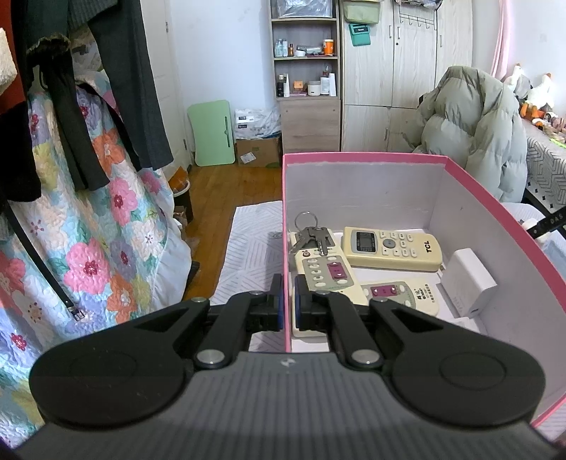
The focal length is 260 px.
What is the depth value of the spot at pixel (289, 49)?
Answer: 1695mm.
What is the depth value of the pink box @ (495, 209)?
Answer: 195mm.
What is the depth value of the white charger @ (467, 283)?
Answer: 207mm.
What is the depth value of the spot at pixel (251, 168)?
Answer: 2259mm.
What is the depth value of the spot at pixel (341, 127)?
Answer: 1931mm.
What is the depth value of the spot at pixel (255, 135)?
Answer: 2112mm.
